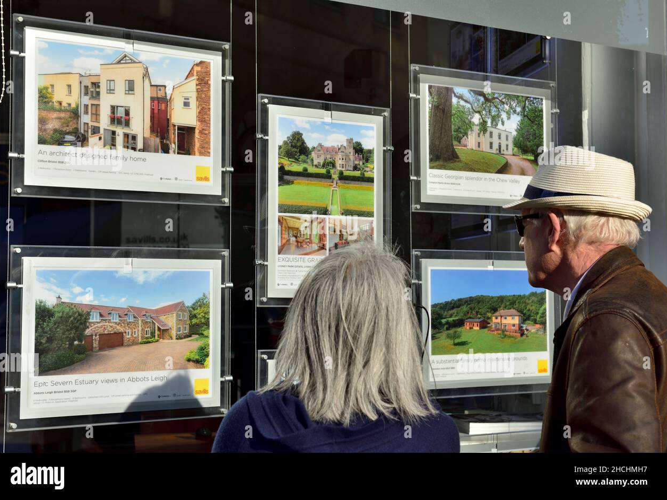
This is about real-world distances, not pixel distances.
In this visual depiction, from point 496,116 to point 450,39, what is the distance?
0.42m

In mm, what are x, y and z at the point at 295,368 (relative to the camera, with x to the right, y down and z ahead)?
(-106, 334, 1707)

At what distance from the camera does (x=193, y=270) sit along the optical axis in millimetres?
2289

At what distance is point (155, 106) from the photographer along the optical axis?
2.27 metres

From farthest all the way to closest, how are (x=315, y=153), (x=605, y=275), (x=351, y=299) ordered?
(x=315, y=153), (x=605, y=275), (x=351, y=299)

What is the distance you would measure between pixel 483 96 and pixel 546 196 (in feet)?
2.31

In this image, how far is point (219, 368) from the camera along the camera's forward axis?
2.32 metres

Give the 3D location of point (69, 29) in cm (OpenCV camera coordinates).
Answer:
(-94, -78, 214)

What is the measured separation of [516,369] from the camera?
9.19 feet

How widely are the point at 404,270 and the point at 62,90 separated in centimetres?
136

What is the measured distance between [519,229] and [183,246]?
1.35m

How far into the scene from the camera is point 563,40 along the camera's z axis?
2866mm

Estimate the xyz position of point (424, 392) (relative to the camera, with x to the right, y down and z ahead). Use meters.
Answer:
(0.26, 0.41, 1.74)

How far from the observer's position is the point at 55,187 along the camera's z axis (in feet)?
6.95

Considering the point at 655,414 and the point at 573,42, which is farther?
the point at 573,42

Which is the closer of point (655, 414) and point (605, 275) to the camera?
point (655, 414)

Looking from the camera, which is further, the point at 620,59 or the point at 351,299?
the point at 620,59

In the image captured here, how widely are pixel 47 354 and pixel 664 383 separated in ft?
6.50

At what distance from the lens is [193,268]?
90.2 inches

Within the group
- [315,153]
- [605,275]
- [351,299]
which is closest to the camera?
[351,299]

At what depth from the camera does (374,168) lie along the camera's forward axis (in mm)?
2581

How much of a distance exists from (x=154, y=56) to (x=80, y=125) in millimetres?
384

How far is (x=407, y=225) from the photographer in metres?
2.63
